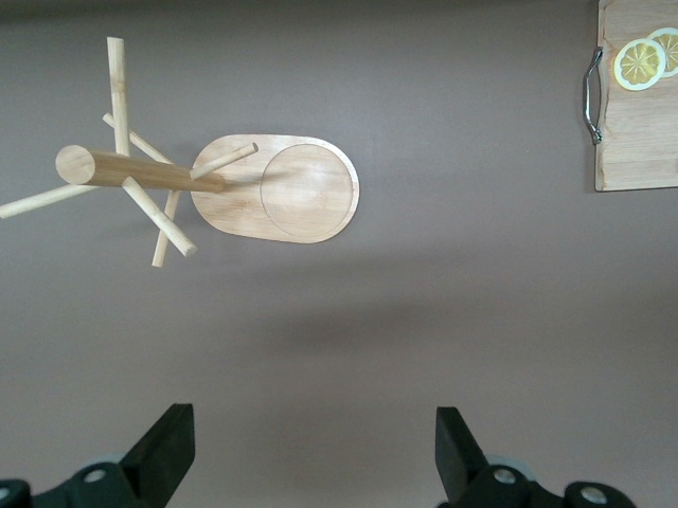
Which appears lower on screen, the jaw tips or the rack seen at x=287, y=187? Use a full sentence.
In the shot, the jaw tips appear lower than the rack seen at x=287, y=187.
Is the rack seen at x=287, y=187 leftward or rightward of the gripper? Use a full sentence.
With the gripper as reference, the rack seen at x=287, y=187 sits to the left.
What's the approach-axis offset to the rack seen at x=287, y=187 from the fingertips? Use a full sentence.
The approach-axis offset between the TCP and the rack seen at x=287, y=187 is 15.1 inches.
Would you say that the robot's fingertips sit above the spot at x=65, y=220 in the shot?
No.
